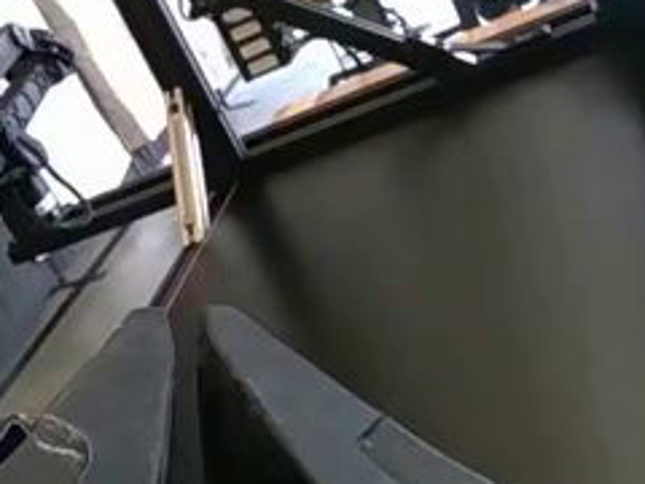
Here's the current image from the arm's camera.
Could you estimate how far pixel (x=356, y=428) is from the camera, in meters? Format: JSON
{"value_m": 0.076}
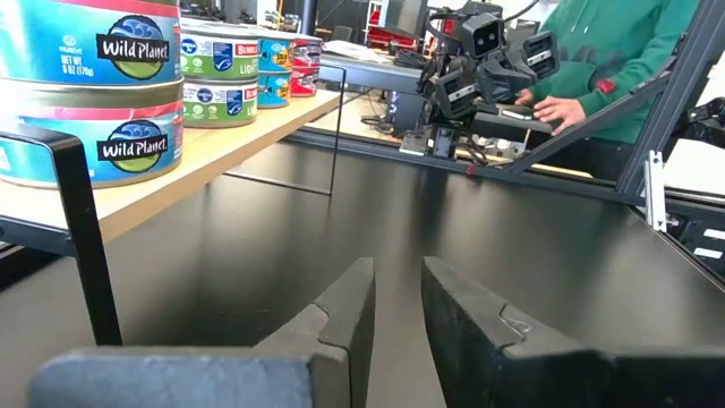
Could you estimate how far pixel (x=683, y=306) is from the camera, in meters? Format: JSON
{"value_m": 0.426}
